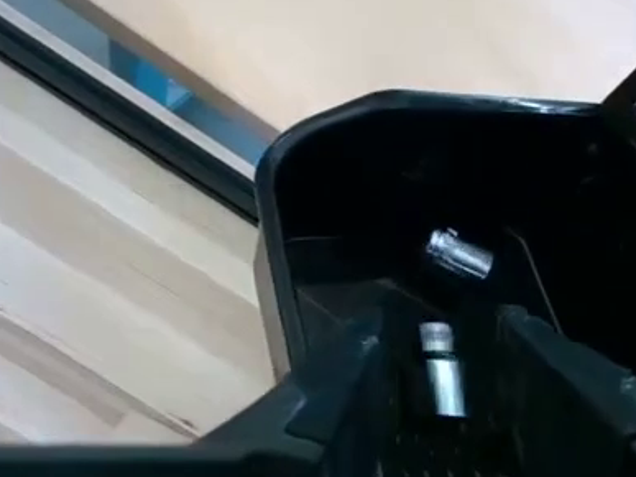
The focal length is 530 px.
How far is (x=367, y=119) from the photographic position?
0.120 metres

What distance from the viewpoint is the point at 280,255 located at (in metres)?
0.102

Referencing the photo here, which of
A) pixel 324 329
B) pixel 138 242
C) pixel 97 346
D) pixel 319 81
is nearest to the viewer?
pixel 324 329

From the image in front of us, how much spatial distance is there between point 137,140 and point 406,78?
27.2 centimetres

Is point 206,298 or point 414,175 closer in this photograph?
point 414,175

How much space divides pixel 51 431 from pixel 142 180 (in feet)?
0.560

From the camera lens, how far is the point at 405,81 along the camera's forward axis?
534mm

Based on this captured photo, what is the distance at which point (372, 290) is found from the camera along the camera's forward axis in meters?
0.145

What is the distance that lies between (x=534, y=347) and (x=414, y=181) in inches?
2.55

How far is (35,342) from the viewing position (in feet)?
1.067

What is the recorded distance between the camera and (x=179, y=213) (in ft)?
1.281

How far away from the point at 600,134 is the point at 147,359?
0.924ft

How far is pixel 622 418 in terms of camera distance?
2.32 inches

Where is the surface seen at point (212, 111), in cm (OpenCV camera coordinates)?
(-8.2, -10.2, 44.4)

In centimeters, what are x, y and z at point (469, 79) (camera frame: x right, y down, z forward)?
(16.6, -17.4, 56.7)

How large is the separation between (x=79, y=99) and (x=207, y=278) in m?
0.163

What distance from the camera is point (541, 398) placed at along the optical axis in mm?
81

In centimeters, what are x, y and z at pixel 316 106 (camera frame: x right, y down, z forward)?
(0.0, -11.8, 48.3)

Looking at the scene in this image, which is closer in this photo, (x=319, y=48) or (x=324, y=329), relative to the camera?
(x=324, y=329)

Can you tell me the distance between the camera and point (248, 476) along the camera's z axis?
0.036 metres

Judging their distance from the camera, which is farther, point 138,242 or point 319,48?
point 319,48

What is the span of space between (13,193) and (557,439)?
373 mm

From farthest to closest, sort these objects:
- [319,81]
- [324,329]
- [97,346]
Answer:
[319,81] > [97,346] > [324,329]
